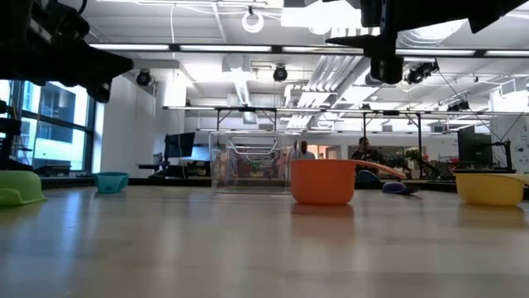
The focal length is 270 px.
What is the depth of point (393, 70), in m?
0.35
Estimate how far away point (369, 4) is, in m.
0.40
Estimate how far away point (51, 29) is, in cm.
36.5
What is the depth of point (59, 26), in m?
0.38
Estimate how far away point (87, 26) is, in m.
0.42
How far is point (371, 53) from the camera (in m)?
0.37
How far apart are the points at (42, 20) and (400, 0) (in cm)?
44.9
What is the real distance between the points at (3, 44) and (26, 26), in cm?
10.7
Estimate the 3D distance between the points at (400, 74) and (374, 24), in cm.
10.1
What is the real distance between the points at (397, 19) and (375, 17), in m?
0.05
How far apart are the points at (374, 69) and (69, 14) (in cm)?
45.0
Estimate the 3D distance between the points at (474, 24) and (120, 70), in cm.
49.2
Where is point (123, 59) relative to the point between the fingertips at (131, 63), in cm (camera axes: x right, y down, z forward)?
-0.8, -0.4, -0.6
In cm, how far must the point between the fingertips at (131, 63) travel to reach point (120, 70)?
1.9
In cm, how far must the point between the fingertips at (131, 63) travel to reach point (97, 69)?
4.5
